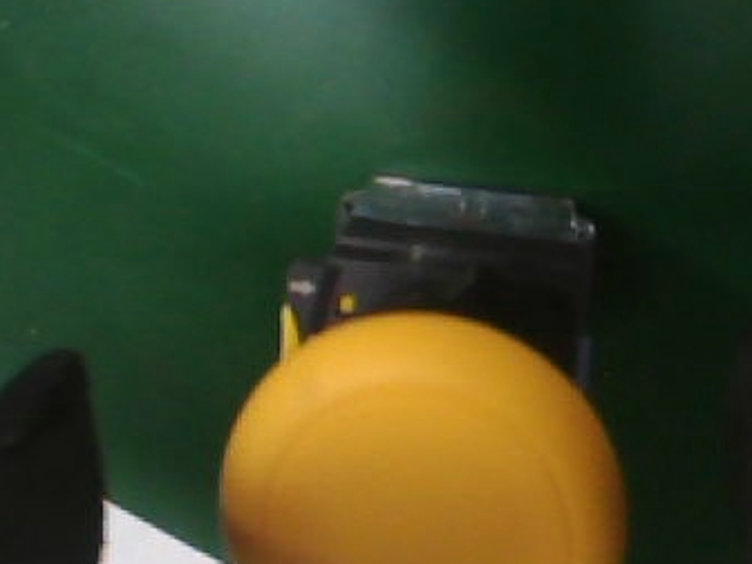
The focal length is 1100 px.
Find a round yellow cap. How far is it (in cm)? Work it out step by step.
Pixel: (424, 497)
Edges: (222, 500), (623, 500)
Apparent span = 623 - 222 = 401 px
True span ≈ 3.9 cm
Distance from the camera = focal length × true span / apparent span = 1100 × 3.9 / 401 = 10.7 cm
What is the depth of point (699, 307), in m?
0.171
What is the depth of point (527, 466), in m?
0.102
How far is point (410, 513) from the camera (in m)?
0.103
